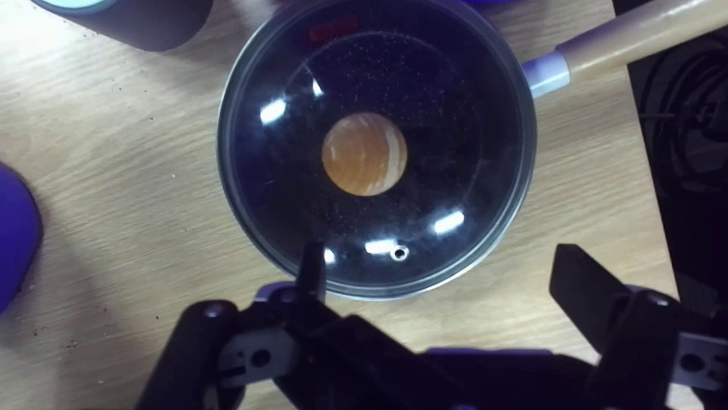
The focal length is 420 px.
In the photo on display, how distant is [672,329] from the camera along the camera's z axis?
0.10 metres

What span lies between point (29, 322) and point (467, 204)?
14.34 inches

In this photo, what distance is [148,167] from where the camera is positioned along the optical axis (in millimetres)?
313

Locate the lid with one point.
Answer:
(449, 164)

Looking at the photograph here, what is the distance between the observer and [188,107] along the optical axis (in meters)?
0.30

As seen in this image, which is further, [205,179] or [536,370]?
[205,179]

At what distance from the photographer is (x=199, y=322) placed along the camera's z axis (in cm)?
10.2

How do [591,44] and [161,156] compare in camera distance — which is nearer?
[591,44]

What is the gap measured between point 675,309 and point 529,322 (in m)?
0.22

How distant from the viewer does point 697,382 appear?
0.12 m

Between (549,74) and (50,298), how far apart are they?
1.300 ft

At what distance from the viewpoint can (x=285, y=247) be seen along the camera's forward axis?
23.6 centimetres

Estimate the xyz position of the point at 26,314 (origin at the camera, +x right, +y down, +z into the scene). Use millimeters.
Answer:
(-277, 88, 342)

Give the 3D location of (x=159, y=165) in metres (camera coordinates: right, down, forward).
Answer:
(-0.153, -0.031, 0.312)

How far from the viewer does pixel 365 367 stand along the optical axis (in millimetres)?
82

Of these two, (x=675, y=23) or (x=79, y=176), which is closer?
(x=675, y=23)

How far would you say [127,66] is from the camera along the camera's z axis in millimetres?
302

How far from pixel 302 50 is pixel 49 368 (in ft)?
1.13
